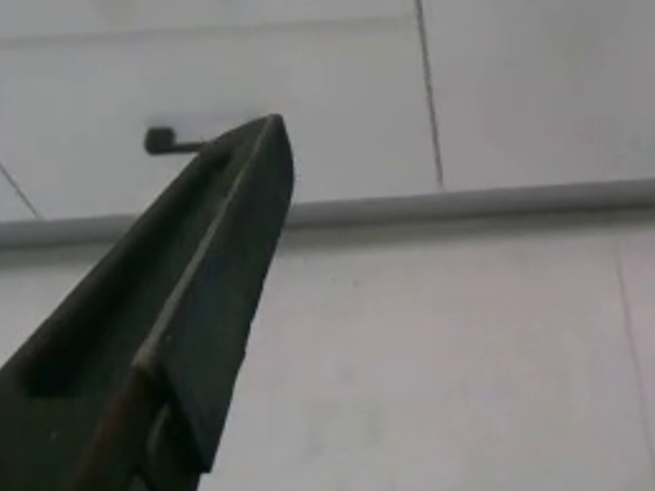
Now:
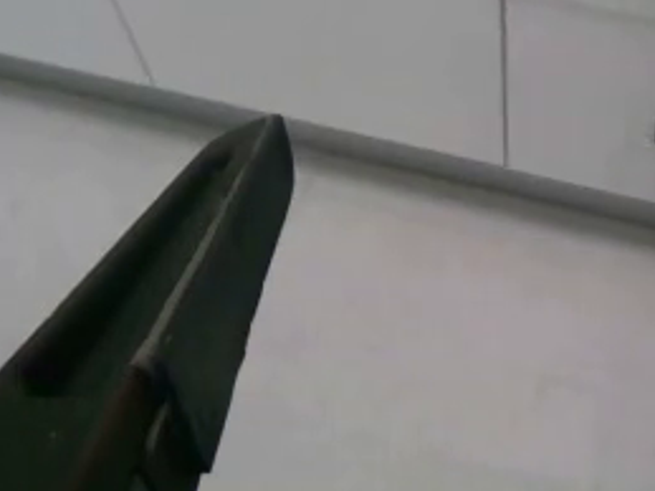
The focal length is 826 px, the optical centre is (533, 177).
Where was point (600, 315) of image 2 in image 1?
hidden
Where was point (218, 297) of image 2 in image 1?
on the gripper
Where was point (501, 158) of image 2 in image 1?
[30, 218]
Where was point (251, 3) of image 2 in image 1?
out of view
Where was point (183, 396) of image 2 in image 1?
on the gripper
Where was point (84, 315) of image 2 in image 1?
on the gripper
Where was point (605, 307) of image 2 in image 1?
hidden
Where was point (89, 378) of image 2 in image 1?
on the gripper
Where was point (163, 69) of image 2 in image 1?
out of view
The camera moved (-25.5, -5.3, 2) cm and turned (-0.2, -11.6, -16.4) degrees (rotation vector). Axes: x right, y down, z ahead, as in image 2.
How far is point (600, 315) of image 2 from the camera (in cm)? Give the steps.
Match in image 1: hidden, so can't triangulate
Estimated depth ≈ 80.7 cm
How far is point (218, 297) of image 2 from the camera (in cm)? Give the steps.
Match in image 1: it moves with the camera, so can't triangulate
Estimated depth ≈ 9.6 cm
